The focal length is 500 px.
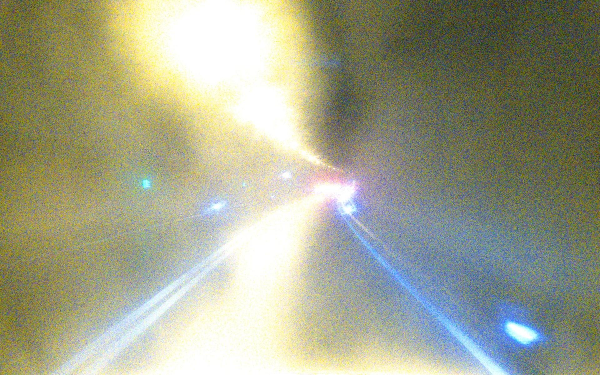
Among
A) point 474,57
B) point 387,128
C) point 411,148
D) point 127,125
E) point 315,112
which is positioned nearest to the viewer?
point 474,57

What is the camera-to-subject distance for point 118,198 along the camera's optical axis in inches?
741

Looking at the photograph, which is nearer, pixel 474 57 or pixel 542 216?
pixel 542 216

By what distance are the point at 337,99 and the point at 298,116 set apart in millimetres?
6421

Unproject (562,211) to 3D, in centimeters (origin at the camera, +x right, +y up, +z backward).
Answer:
(341, -34, -666)

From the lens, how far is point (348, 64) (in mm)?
15704

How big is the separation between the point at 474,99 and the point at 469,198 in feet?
6.22

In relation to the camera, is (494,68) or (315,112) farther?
(315,112)

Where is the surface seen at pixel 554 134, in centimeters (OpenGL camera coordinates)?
(345, 66, -698)

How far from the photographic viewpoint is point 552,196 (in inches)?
273

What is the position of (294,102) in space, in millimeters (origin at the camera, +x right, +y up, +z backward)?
(-467, 3526, -22661)

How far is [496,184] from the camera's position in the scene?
29.9ft

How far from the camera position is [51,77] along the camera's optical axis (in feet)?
43.5

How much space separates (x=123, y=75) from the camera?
53.5ft

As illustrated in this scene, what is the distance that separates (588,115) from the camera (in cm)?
613

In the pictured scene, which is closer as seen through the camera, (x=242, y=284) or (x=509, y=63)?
(x=242, y=284)

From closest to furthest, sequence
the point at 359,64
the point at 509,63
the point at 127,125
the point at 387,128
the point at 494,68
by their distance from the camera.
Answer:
the point at 509,63, the point at 494,68, the point at 359,64, the point at 127,125, the point at 387,128

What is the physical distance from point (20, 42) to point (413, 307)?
33.4 ft

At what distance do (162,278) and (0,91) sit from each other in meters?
6.91

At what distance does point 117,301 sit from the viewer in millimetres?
6276

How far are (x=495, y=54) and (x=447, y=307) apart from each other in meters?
4.38

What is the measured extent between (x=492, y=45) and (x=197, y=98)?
1511cm

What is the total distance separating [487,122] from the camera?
9639 mm
